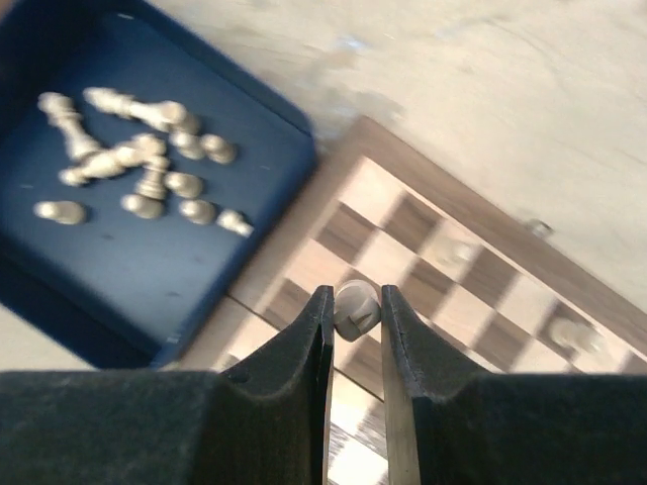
What distance is the spot at pixel (217, 158) from the camera at? Answer in a sentence. Answer: It's 299 mm away.
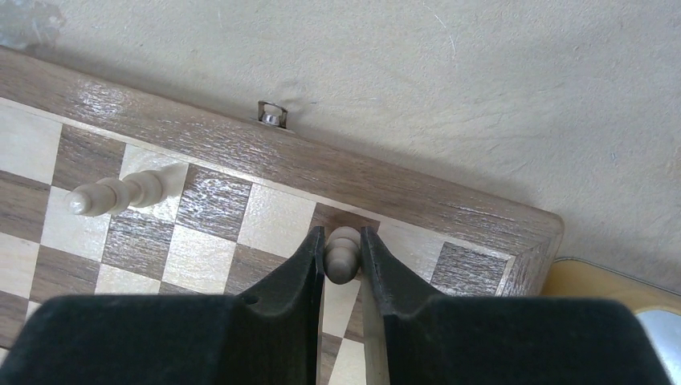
What distance is the spot at pixel (341, 171) from the camera at? Answer in a sentence. Answer: It's 158 mm away.
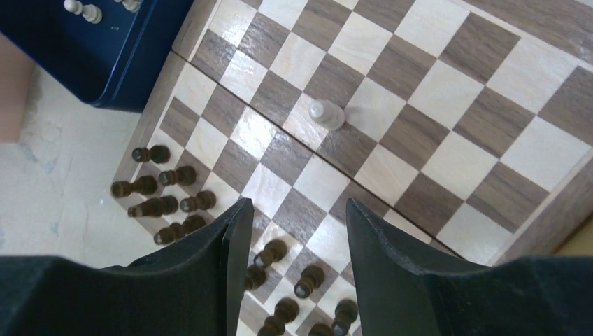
What distance is the spot at pixel (55, 215) from the camera at? Answer in a sentence. Answer: It's 342 mm away.
